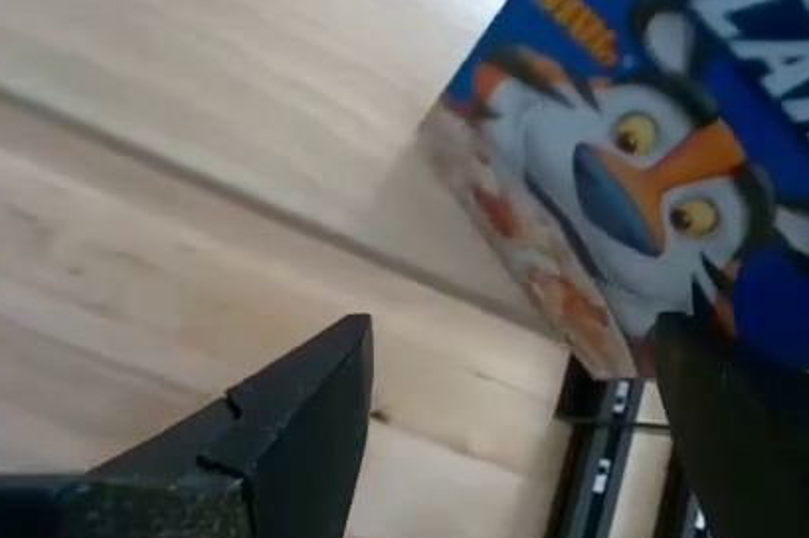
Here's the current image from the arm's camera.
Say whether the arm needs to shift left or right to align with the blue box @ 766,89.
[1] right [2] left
1
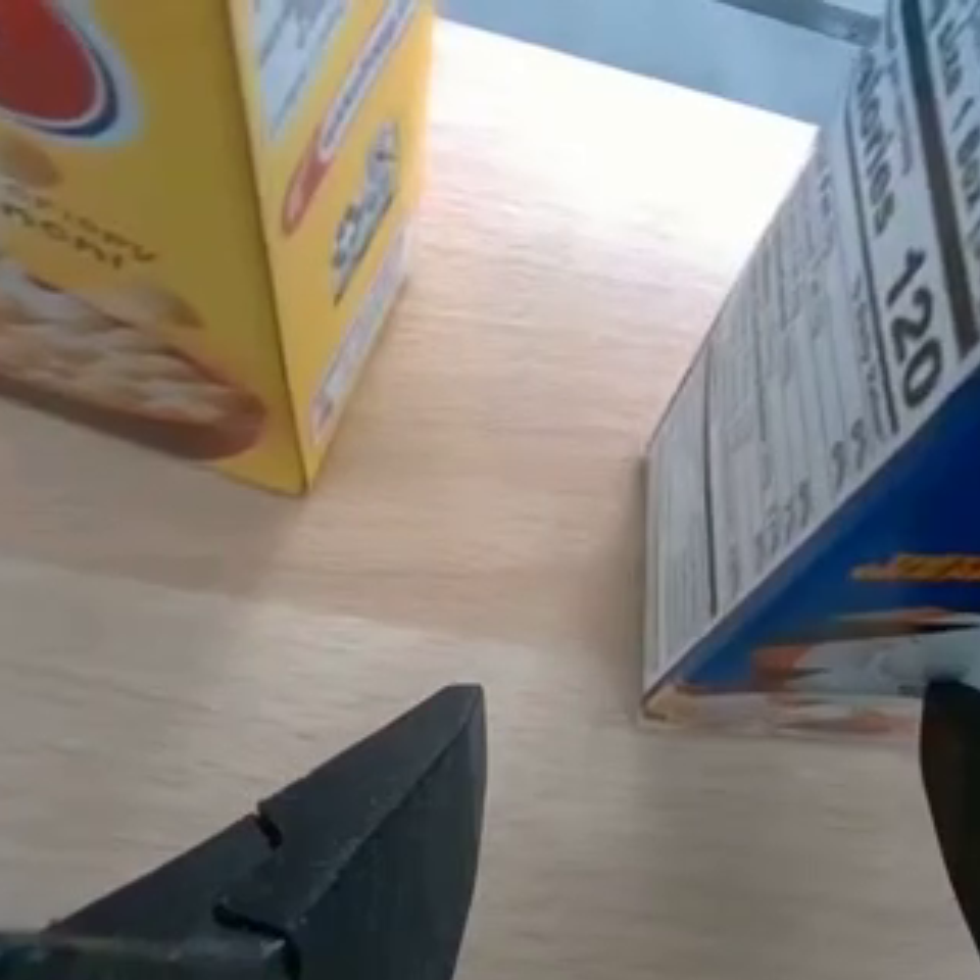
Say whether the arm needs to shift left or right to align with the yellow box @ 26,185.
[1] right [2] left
2
